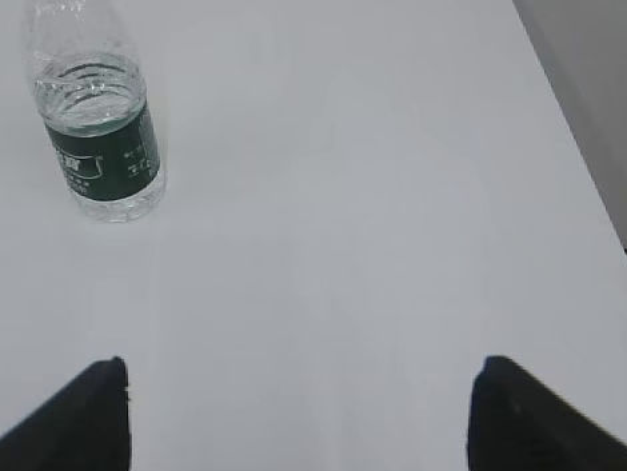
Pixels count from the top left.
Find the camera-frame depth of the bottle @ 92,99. Depth: 12.7 in.
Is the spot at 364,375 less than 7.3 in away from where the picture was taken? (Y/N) N
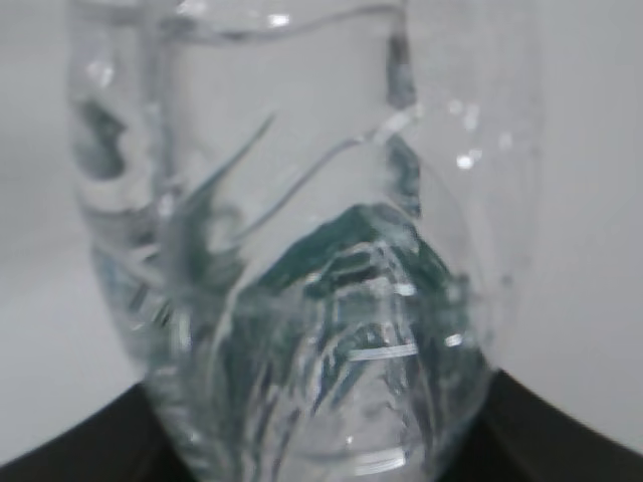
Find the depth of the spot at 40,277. Depth: 11.5 in.
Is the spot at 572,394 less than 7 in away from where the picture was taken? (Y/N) N
